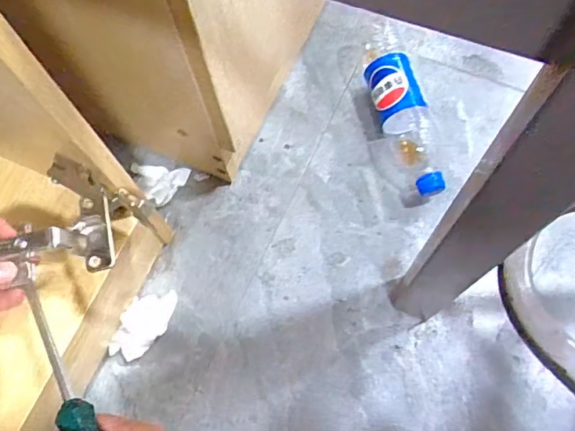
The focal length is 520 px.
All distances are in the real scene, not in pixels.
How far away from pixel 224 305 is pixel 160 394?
113mm

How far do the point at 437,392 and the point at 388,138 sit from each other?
29.5 cm

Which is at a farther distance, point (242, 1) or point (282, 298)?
point (282, 298)

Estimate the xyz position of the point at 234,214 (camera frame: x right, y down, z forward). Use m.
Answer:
(-0.063, -0.001, 0.613)

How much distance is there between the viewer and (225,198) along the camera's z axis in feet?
2.03

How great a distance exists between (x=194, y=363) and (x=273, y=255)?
145mm

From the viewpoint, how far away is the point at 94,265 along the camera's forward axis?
15.04 inches

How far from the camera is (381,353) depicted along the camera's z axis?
1.807ft

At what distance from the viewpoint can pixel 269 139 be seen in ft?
2.11

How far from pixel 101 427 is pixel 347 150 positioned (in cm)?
41.9

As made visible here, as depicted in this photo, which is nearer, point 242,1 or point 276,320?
point 242,1

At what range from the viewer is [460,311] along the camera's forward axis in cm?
55.6

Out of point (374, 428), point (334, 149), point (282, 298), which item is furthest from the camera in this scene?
point (334, 149)

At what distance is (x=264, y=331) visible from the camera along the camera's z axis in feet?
1.84

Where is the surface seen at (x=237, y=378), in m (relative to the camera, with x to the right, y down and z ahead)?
(-0.053, 0.172, 0.547)

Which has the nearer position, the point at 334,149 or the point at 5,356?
the point at 5,356

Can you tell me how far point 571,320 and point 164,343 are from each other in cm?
43.6

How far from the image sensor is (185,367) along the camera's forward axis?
552mm

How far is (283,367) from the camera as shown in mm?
547

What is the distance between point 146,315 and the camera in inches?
22.18

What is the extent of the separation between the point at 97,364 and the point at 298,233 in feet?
0.85

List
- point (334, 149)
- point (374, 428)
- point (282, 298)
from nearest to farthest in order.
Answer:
1. point (374, 428)
2. point (282, 298)
3. point (334, 149)

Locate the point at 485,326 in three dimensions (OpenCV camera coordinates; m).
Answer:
(0.209, 0.117, 0.547)
